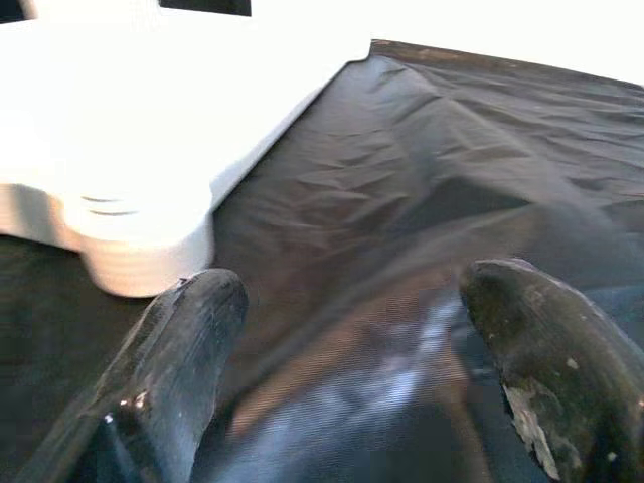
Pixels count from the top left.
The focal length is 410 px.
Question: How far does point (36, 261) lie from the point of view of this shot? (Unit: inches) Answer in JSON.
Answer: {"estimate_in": 7.2}

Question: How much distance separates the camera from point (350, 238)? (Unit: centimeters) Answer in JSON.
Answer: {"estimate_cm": 20.9}

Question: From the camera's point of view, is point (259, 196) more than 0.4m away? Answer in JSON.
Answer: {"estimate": false}

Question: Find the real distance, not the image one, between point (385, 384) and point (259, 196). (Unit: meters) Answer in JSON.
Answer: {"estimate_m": 0.147}

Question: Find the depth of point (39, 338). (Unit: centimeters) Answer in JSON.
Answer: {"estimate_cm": 14.7}

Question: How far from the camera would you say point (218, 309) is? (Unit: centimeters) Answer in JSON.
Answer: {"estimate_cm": 8.3}

